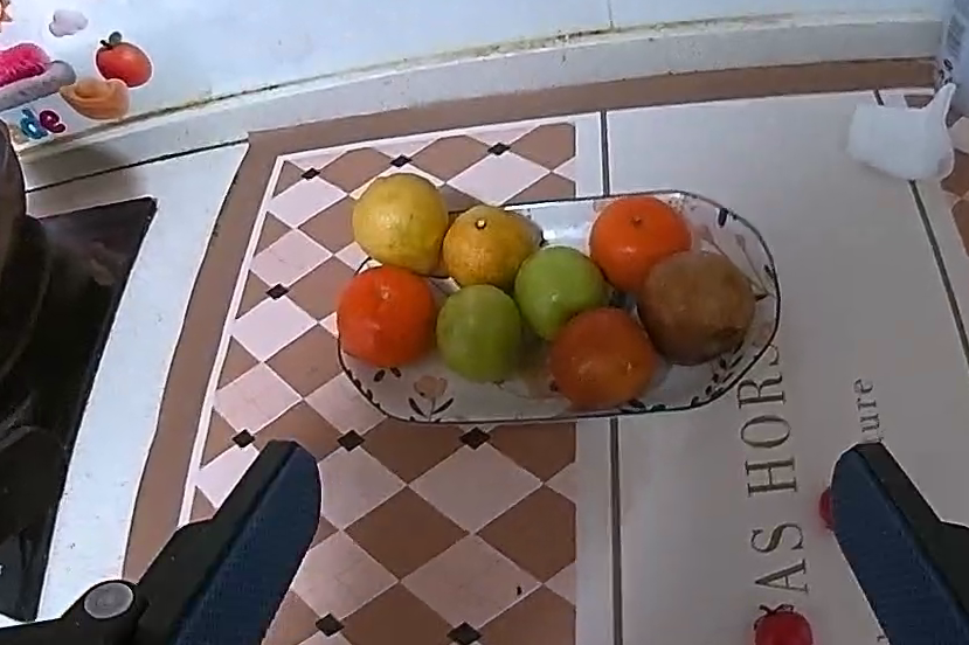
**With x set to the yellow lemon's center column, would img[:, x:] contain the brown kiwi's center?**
yes

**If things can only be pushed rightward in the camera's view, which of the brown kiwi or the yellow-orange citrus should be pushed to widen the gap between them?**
the brown kiwi

